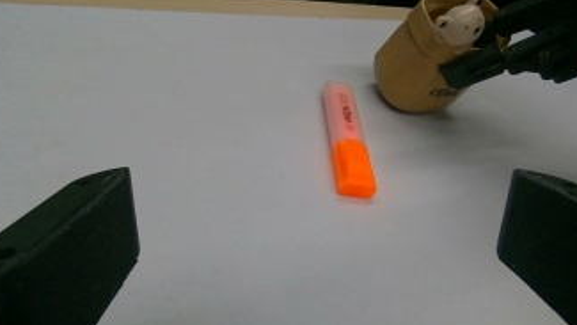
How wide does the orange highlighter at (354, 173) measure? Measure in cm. 2.3
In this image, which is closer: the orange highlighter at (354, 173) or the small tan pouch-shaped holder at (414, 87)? orange highlighter
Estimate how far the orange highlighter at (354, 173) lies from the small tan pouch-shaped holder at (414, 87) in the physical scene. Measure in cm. 11.8
